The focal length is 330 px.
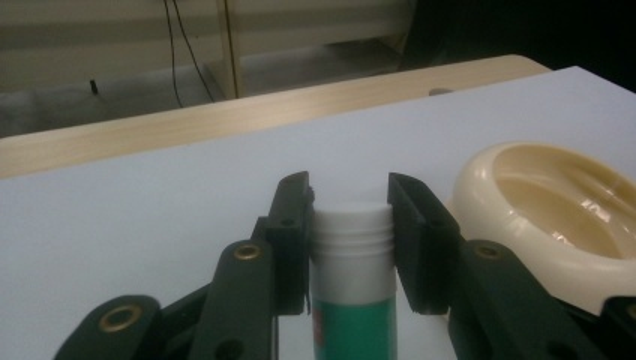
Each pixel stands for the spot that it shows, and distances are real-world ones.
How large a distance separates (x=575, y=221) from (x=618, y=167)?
213 mm

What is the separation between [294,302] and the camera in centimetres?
7.7

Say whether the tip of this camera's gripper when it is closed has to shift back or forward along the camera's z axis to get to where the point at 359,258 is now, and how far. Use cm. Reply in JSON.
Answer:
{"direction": "back", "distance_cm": 2.5}

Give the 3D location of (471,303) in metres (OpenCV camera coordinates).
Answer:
(0.029, 0.024, 0.062)

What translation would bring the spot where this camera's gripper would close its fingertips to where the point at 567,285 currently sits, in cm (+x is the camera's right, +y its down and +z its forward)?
(9.9, 3.9, 2.7)

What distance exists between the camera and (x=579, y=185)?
195 millimetres

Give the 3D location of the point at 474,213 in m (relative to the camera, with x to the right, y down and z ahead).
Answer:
(0.078, 0.017, 0.162)

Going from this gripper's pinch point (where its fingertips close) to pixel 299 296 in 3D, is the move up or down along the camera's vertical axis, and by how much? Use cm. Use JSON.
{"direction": "down", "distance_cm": 2.0}

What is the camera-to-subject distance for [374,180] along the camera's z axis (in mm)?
300

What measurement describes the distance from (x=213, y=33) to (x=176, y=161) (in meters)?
1.191

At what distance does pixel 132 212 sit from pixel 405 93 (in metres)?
0.370

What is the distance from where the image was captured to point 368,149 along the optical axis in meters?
0.332

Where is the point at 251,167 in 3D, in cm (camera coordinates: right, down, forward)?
(-6.2, -1.2, 30.1)

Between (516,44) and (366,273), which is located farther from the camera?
(516,44)

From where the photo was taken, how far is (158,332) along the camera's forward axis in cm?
5.8

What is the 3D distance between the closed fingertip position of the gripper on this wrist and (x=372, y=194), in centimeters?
17.8

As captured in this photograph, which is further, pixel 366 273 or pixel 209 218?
pixel 209 218

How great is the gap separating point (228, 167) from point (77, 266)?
0.134 m

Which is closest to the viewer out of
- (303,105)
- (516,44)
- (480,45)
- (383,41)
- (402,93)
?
(303,105)

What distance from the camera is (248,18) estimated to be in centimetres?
133.8

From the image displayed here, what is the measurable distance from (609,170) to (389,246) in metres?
0.169

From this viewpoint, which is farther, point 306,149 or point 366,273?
point 306,149

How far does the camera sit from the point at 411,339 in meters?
0.202

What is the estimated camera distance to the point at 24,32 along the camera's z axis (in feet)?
3.282

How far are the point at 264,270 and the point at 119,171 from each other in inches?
10.81

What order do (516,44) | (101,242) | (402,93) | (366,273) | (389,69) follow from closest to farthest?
(366,273) < (101,242) < (402,93) < (516,44) < (389,69)

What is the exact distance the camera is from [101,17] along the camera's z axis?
106.2cm
